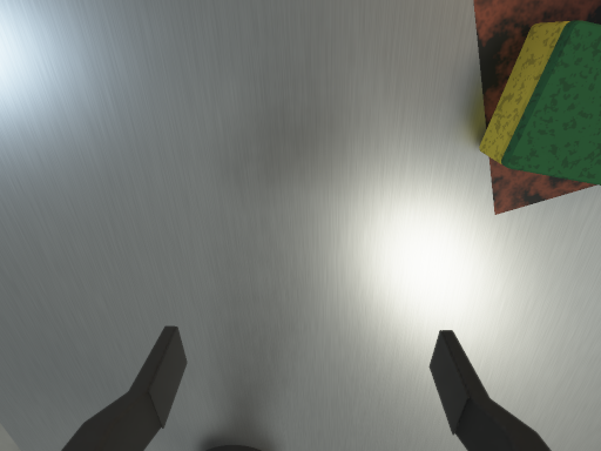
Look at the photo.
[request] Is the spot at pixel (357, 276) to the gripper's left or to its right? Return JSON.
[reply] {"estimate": "right"}
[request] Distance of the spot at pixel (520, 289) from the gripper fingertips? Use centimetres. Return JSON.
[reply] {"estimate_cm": 19.3}
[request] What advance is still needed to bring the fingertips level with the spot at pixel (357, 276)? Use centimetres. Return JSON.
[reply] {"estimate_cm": 9.9}
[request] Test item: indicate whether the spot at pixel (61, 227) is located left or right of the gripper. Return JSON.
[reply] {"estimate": "left"}
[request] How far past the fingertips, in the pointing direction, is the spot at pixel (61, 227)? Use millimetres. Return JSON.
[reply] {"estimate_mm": 96}
